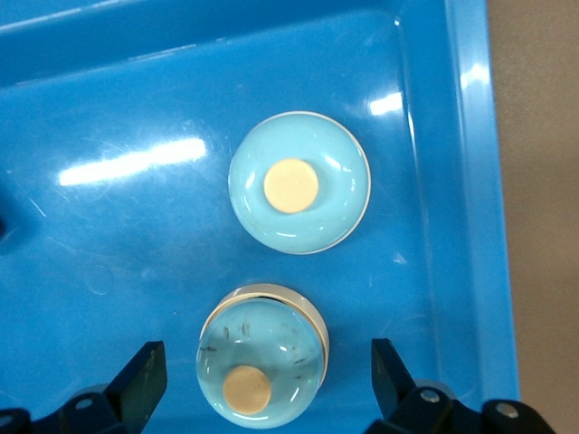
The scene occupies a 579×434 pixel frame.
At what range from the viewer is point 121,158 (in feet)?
0.585

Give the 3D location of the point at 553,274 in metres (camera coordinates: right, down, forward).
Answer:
(0.121, 0.026, 0.161)

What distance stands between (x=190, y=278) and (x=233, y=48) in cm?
11.6

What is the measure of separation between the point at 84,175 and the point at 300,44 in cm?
12.8

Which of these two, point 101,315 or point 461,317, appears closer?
point 461,317

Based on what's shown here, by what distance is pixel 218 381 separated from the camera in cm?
14.5

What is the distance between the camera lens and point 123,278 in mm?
187

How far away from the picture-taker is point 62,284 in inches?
7.56

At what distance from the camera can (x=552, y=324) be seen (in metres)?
0.164

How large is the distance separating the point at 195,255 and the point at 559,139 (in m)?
0.179

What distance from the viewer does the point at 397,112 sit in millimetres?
158

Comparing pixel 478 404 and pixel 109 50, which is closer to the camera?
pixel 478 404

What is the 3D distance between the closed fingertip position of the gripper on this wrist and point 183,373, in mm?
61

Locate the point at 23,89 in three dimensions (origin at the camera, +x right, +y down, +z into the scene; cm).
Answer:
(-13.9, -6.7, 18.0)

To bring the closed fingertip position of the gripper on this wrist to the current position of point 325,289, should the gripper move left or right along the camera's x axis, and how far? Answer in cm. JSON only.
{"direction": "right", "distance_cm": 2.7}

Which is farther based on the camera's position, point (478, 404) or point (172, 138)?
point (172, 138)

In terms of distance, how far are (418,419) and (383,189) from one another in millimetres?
97

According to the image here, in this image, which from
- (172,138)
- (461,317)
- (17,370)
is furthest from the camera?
(17,370)

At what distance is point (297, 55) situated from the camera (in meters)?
0.161

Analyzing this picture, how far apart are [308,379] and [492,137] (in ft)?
0.394

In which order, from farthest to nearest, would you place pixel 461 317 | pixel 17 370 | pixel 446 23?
pixel 17 370 > pixel 461 317 > pixel 446 23

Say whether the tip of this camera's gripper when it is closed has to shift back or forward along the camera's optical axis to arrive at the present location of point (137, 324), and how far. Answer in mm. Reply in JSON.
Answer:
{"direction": "forward", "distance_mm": 26}

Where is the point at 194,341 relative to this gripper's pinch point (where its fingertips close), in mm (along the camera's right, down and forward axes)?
(-41, 6, 23)

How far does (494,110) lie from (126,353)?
0.697 ft

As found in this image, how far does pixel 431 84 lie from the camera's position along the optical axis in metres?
0.141

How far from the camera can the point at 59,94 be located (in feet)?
0.585

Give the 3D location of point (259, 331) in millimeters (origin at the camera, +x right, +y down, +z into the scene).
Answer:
(-14, 47, 145)
